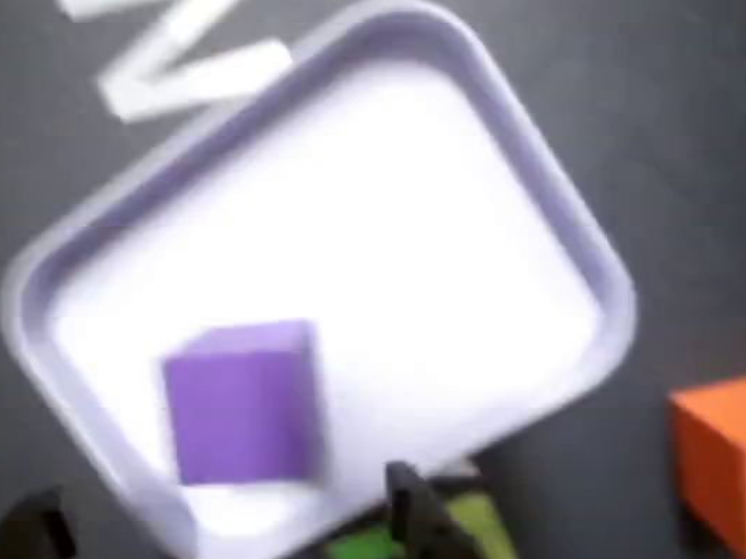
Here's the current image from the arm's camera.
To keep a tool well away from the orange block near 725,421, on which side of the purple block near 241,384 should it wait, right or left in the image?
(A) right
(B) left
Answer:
B
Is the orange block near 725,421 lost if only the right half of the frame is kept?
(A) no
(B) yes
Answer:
A
